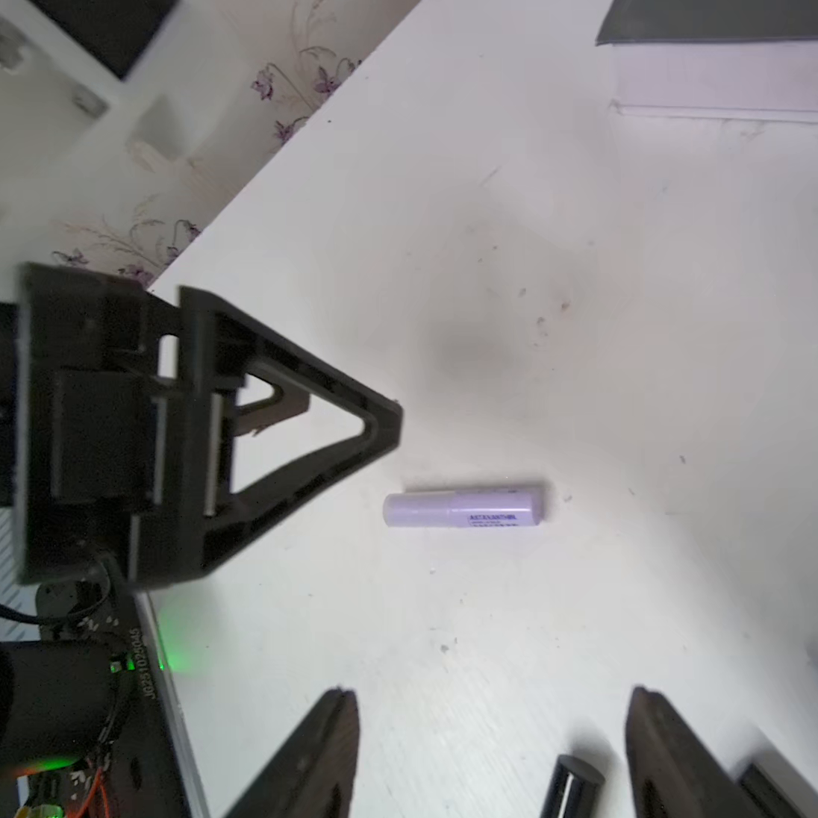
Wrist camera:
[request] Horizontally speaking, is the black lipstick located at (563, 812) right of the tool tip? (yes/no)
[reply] Yes.
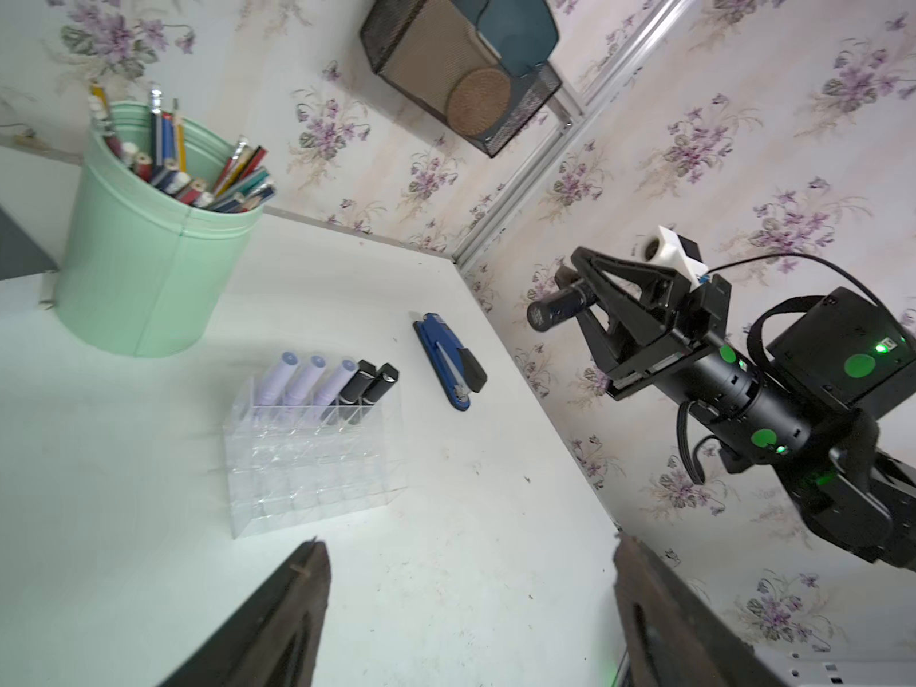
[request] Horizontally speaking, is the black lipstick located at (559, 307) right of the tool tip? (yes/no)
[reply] Yes.
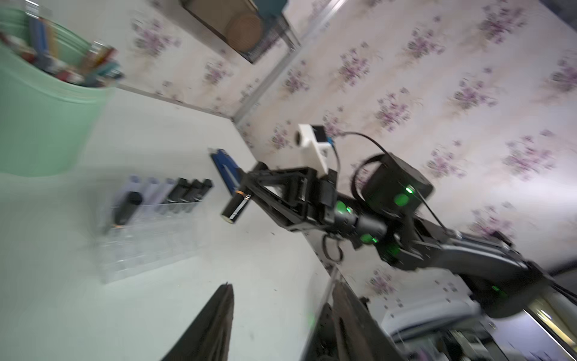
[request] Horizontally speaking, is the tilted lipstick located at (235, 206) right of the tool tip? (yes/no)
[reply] No.
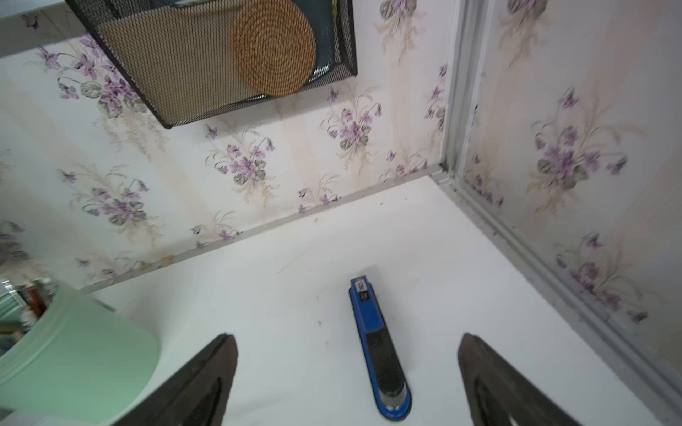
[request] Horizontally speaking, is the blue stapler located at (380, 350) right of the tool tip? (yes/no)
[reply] Yes.
